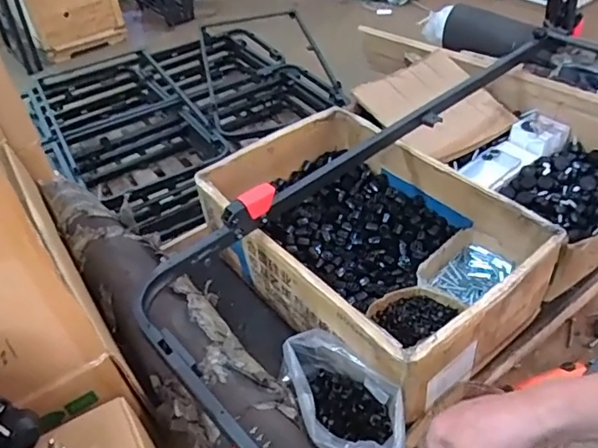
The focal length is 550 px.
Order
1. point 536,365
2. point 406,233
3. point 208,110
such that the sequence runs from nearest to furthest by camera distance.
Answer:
point 536,365 < point 406,233 < point 208,110

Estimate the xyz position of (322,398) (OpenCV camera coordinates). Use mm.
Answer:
(33, 246, 771)

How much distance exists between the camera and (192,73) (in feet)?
8.50

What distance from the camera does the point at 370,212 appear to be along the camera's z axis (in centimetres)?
100.3

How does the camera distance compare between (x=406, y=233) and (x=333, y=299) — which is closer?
(x=333, y=299)

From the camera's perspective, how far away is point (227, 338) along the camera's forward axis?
2.303 feet

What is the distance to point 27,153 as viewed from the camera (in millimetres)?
954

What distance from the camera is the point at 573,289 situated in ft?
3.01

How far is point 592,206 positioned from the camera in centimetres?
95.8

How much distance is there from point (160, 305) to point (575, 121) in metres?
0.86

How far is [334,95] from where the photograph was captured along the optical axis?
6.816ft

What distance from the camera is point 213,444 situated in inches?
23.43

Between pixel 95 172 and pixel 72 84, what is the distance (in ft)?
2.08

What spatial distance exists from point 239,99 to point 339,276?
1.69 metres

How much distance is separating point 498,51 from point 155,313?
110.2 centimetres

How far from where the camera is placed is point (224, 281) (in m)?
1.01

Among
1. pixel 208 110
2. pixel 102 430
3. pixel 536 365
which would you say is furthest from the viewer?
pixel 208 110

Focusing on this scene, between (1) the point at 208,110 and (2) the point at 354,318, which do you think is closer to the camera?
(2) the point at 354,318

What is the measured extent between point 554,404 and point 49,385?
47.3 centimetres

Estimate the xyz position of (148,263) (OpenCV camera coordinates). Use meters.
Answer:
(-0.221, 0.058, 0.806)

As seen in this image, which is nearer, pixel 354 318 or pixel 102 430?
pixel 102 430

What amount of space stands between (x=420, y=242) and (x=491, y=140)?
1.012 feet

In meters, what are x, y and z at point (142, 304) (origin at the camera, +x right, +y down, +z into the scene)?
(-0.198, 0.102, 0.697)
